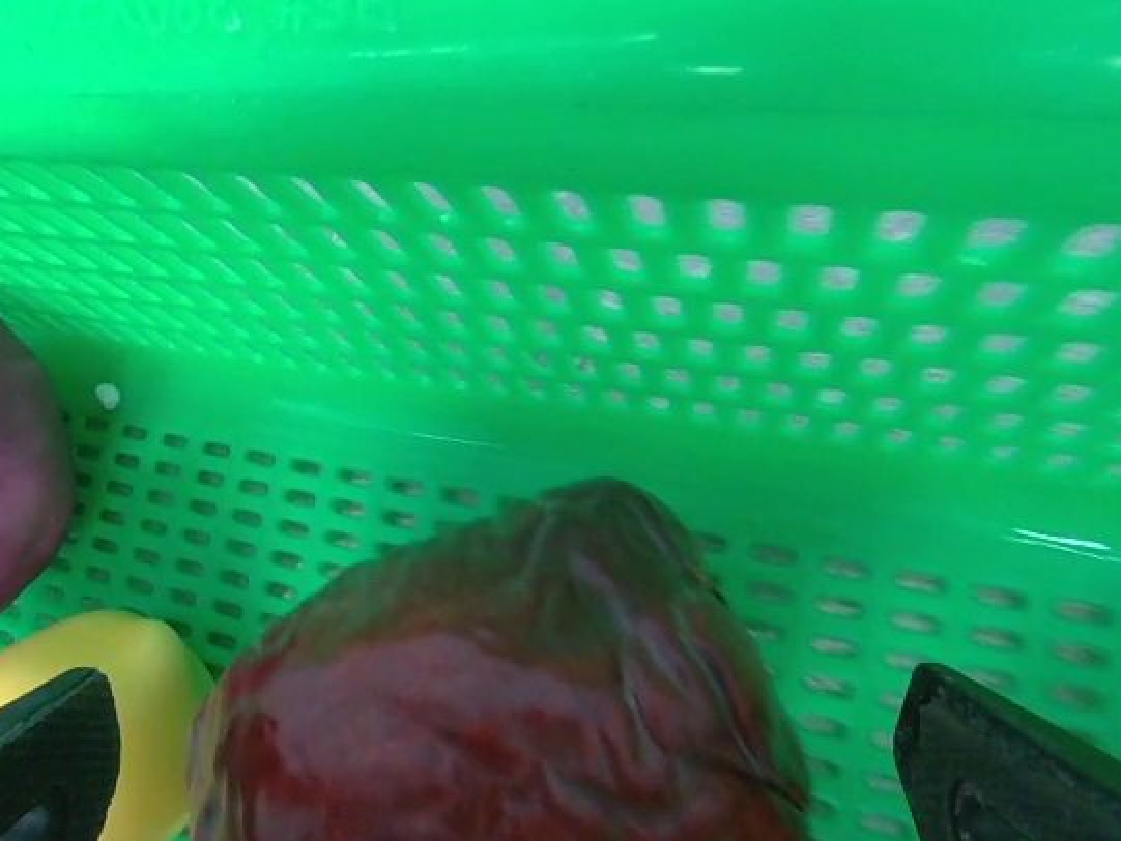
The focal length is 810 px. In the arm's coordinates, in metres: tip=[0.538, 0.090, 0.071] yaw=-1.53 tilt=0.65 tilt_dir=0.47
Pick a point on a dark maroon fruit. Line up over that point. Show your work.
Dark maroon fruit: pixel (502, 726)
Where the gripper would land: (506, 711)
Error right in the image ≈ 0.003 m
Error up in the image ≈ 0.002 m
Image right, in the arm's axes = (cos(yaw), sin(yaw)) = (cos(-1.53), sin(-1.53)) = (0.041, -0.999)
Image up, in the arm's axes = (-sin(yaw), cos(yaw)) = (0.999, 0.041)
Move = error right × image right + error up × image up = 0.003 × (0.041, -0.999) + 0.002 × (0.999, 0.041) = (0.002, -0.003) m
Goal = tip + move = (0.538, 0.090) + (0.002, -0.003) = (0.540, 0.087) m
Length of the move = √(0.002² + (-0.003)²) = 0.004 m
Lined up already (within 0.02 m)? 0.004 < 0.02, so yes
